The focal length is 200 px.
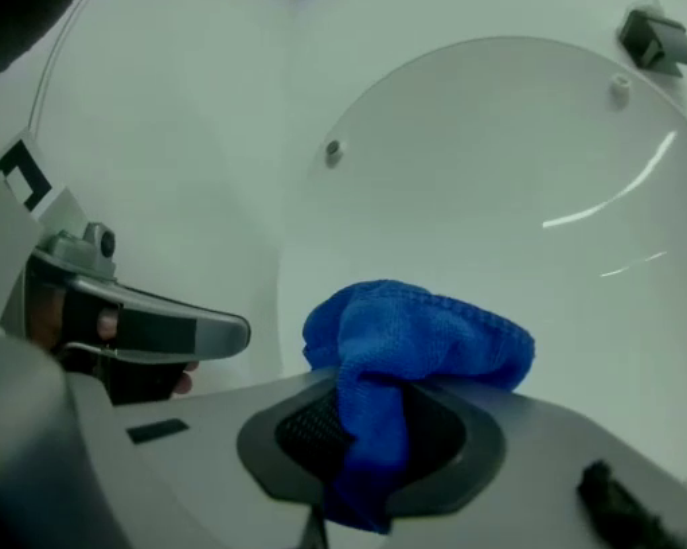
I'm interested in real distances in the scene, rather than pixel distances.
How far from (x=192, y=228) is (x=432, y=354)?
56.6 cm

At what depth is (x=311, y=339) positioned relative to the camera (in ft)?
0.428

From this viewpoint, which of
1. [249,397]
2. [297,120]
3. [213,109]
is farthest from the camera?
[297,120]

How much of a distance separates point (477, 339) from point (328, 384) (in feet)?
0.217

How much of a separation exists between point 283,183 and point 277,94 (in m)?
0.359

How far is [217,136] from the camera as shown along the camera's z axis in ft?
1.519

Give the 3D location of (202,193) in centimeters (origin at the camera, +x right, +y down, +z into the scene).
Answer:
(-36.6, -20.1, 45.5)

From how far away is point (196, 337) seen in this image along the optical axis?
0.099 metres

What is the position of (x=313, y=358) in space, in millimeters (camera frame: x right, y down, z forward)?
(-20, 55, 129)

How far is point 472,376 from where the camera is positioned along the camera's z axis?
0.079m

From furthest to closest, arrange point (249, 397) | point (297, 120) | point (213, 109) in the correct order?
point (297, 120)
point (213, 109)
point (249, 397)

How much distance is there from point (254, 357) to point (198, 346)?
52.4 cm

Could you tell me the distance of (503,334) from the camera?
2.65 inches

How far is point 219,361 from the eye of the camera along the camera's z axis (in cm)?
47.6

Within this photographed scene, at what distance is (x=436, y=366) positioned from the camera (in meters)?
0.077

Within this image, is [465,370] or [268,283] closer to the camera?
[465,370]

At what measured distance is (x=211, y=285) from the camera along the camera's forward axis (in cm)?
47.8

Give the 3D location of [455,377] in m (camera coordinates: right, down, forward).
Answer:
(0.050, 0.049, 0.080)

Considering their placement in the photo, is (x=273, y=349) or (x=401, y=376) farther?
(x=273, y=349)

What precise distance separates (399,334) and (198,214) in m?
0.564

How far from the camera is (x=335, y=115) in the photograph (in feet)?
1.650

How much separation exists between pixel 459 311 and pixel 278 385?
3.24 inches

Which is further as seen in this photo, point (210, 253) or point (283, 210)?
point (283, 210)
